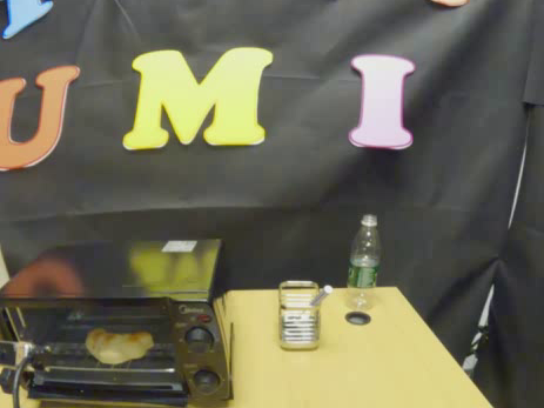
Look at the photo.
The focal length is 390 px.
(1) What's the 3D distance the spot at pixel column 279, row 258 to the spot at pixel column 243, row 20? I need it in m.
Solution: 0.749 m
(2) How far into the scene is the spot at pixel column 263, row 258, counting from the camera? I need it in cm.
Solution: 97.9 cm
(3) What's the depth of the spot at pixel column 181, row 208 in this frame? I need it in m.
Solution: 0.951 m
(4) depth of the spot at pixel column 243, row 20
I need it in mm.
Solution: 909 mm
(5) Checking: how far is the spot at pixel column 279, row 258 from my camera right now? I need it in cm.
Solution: 98.2 cm
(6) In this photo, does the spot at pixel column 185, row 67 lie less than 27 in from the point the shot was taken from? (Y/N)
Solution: N
